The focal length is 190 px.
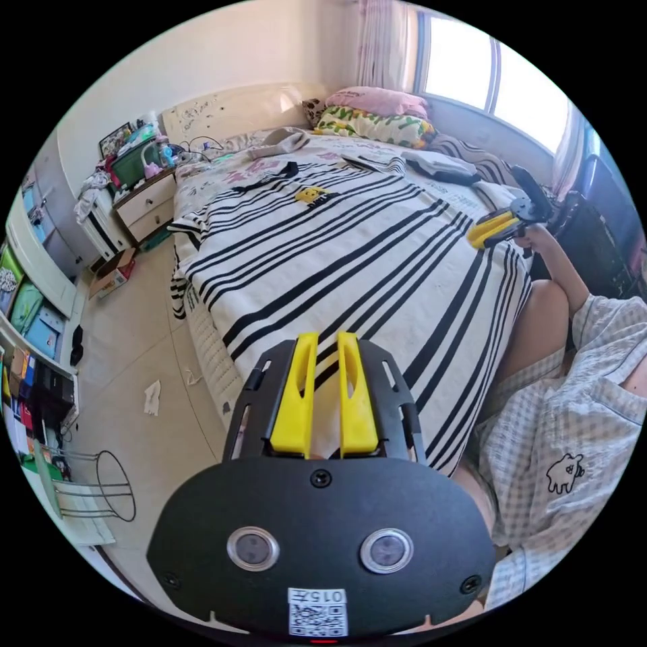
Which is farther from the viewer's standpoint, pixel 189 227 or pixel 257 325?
pixel 189 227

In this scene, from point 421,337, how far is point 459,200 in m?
0.578

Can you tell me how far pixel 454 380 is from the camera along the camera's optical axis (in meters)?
0.158

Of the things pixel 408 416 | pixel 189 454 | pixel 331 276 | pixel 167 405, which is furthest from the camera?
pixel 167 405

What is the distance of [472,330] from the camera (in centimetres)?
18.6

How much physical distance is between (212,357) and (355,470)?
0.660 ft

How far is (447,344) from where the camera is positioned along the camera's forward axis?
6.90 inches

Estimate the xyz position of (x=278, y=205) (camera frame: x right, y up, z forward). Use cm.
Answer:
(-10.0, 25.3, 33.4)

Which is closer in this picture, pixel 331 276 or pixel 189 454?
pixel 331 276

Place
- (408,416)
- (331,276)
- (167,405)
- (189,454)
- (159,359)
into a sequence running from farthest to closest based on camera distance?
(159,359) → (167,405) → (189,454) → (331,276) → (408,416)

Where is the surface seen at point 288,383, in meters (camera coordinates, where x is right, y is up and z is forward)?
(-0.018, -0.025, 0.084)

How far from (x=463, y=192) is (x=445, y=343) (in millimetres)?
707

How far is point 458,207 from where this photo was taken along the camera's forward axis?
392 millimetres

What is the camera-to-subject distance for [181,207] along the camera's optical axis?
1.472 ft

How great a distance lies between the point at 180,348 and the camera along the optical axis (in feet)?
2.297

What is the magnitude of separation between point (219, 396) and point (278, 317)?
0.108 meters

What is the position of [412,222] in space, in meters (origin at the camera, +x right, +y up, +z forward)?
(0.165, 0.205, 0.310)

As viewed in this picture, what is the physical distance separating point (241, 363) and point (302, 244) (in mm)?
192

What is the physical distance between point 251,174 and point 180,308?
55.7cm

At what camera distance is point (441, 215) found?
34.9 centimetres

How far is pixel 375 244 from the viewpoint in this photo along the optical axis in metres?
0.271

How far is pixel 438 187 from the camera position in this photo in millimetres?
450

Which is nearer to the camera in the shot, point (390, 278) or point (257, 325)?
point (257, 325)
